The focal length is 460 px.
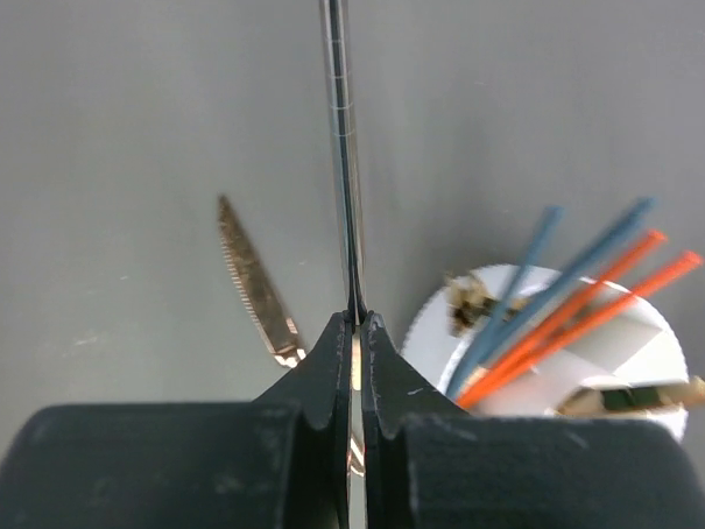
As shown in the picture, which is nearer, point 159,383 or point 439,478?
point 439,478

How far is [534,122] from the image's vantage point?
1.030 ft

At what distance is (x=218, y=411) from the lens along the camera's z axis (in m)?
0.034

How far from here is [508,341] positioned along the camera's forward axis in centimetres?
23.3

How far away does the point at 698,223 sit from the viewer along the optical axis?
347mm

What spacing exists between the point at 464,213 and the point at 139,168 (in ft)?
0.694

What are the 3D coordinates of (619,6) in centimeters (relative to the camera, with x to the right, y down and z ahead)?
(18.6, -18.0, 31.4)

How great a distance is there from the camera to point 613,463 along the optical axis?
0.031 meters

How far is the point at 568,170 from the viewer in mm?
323

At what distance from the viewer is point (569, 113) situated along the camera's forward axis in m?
0.318

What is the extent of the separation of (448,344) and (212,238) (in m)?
0.158

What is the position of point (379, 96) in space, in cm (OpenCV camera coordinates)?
(1.7, -10.9, 29.4)

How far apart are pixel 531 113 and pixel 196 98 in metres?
0.222

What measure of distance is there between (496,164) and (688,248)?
175 millimetres

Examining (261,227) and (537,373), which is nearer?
(537,373)

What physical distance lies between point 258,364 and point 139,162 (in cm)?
14.7

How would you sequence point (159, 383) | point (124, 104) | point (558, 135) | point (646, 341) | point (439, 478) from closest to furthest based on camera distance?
point (439, 478) < point (646, 341) < point (124, 104) < point (159, 383) < point (558, 135)

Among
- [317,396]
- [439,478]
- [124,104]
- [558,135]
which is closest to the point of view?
[439,478]

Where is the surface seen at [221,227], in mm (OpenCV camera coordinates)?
(-83, -23, 288)

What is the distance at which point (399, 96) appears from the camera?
296mm

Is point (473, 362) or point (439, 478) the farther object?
point (473, 362)

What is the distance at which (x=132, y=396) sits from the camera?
293mm

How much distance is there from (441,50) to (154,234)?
0.716 ft
